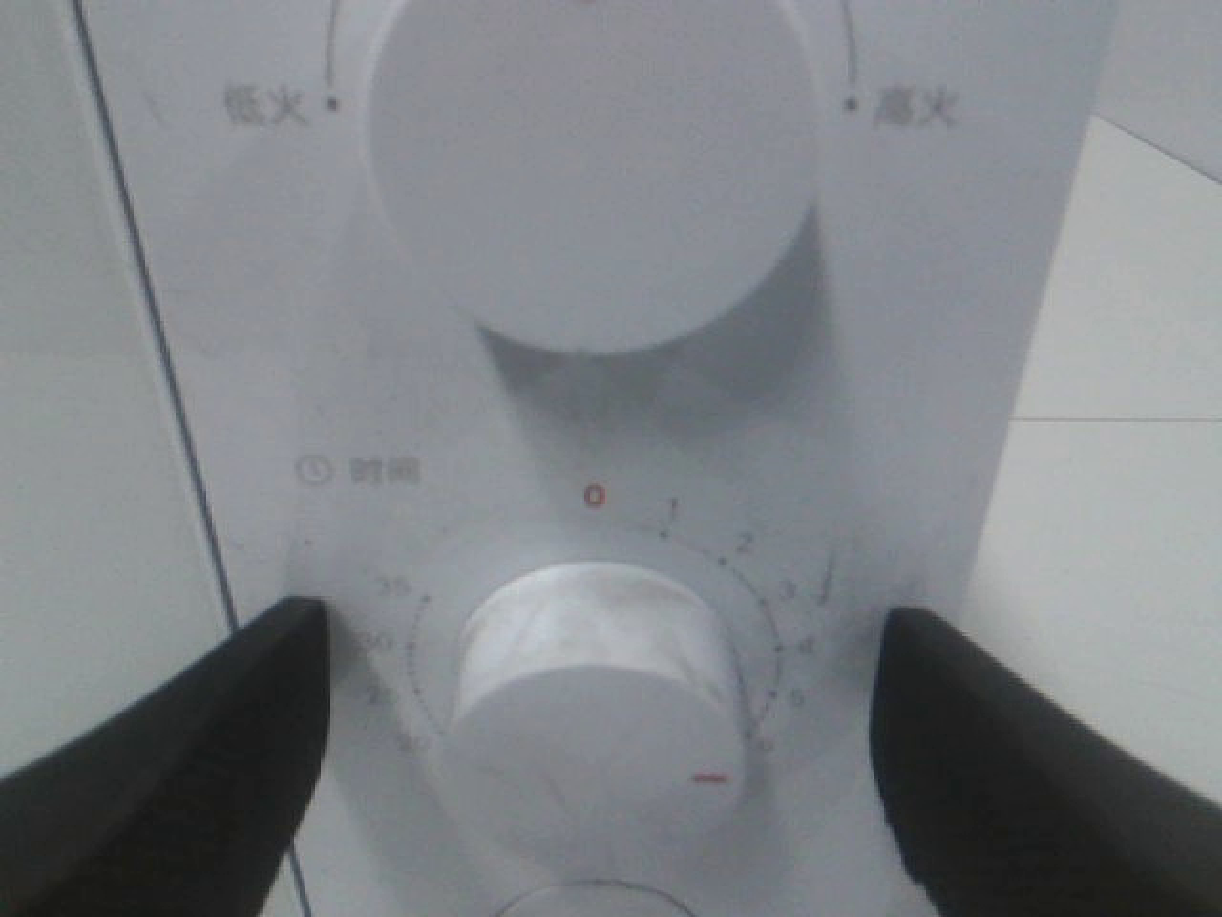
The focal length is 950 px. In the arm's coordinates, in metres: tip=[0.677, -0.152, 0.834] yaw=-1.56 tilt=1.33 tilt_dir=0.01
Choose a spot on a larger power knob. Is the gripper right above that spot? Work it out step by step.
Larger power knob: pixel (590, 163)
Spot straight below the gripper: (613, 672)
Offset right in the picture ≈ -0.004 m
Offset up in the picture ≈ -0.005 m (measured in the arm's xy plane; from this camera angle, the point appears above the landing spot)
Picture right, in the arm's axes = (cos(yaw), sin(yaw)) = (cos(-1.56), sin(-1.56)) = (0.011, -1.000)
Picture up, in the arm's axes = (-sin(yaw), cos(yaw)) = (1.000, 0.011)
Move = offset right · picture right + offset up · picture up = -0.004 · (0.011, -1.000) + (-0.005) · (1.000, 0.011) = (-0.005, 0.004) m
Target = tip + move = (0.677, -0.152) + (-0.005, 0.004) = (0.672, -0.148) m
Distance to move = √((-0.005)² + 0.004²) = 0.006 m
Lined up (within 0.02 m)? 0.006 < 0.02, so yes
